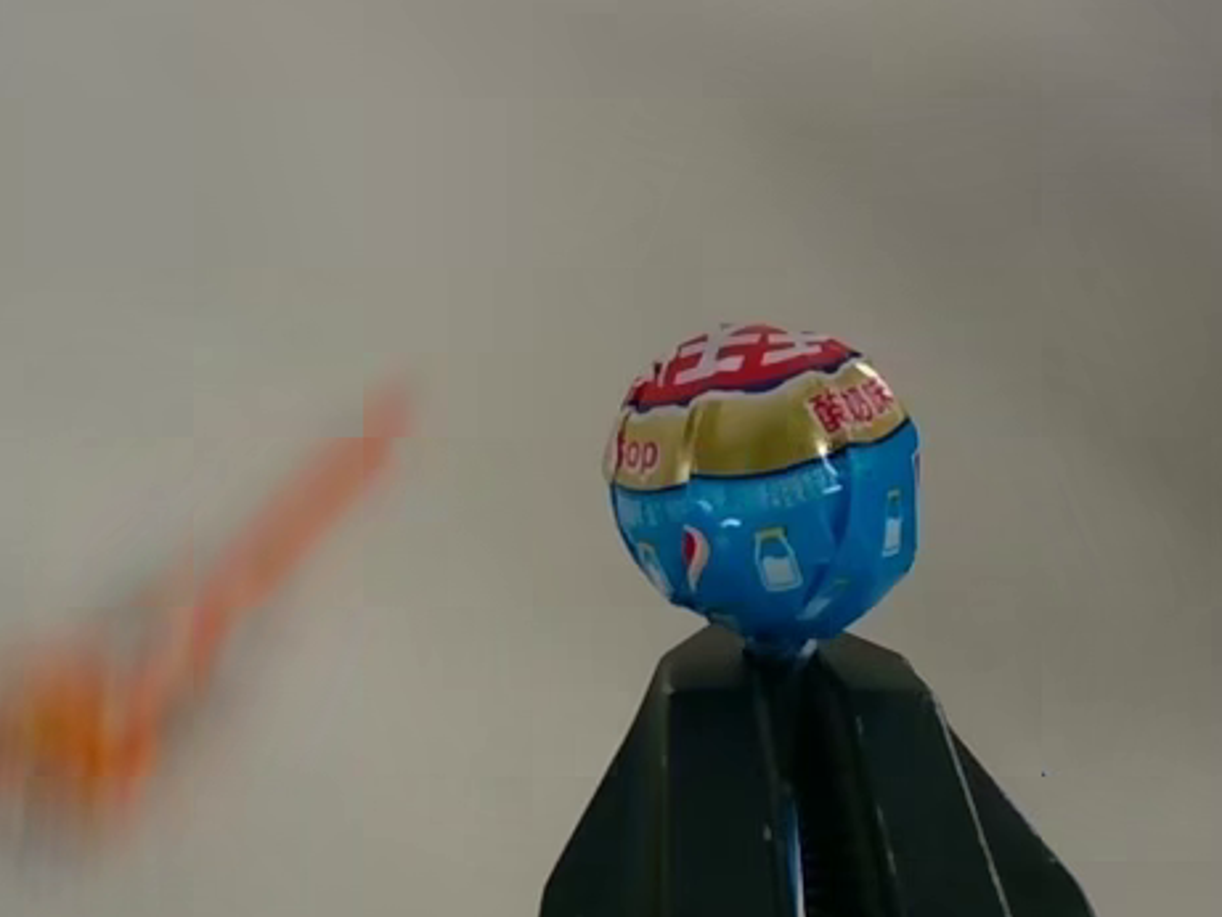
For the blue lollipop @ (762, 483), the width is 25 mm.
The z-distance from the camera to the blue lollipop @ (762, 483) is 82 mm.
